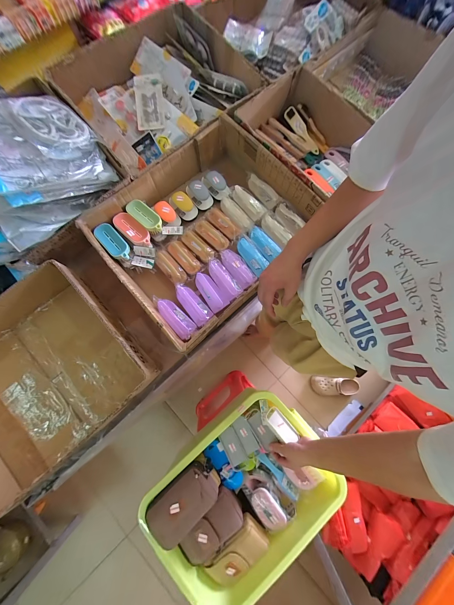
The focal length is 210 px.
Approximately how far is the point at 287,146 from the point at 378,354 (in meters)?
0.758

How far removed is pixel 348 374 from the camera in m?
0.549

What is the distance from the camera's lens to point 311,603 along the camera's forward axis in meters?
1.385

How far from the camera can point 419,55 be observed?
29.10 inches

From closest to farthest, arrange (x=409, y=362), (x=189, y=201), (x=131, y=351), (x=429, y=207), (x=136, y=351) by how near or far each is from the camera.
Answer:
(x=429, y=207), (x=409, y=362), (x=131, y=351), (x=136, y=351), (x=189, y=201)

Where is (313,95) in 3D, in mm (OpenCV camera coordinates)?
(289, -694, 713)

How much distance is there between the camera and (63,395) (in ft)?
2.046

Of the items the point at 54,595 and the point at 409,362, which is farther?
the point at 54,595

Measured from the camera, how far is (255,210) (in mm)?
706

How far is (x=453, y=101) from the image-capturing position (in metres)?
0.196

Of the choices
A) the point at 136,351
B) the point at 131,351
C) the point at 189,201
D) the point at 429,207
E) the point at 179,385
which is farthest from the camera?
the point at 179,385

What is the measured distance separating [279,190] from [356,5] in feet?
2.413

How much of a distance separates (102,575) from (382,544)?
4.623 ft

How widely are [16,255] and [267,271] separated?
0.687 meters

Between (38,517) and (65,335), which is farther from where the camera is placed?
(38,517)

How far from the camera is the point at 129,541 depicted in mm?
1180

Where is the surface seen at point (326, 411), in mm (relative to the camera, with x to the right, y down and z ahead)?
(609, 664, 1302)

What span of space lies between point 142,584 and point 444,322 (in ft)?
6.078

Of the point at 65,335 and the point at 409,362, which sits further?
the point at 65,335

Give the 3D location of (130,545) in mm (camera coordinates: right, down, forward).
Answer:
(-540, 1353, 1186)

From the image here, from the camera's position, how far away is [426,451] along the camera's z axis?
0.307 metres

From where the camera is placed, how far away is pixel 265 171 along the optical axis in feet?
2.270

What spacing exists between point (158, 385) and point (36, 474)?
38.2 centimetres
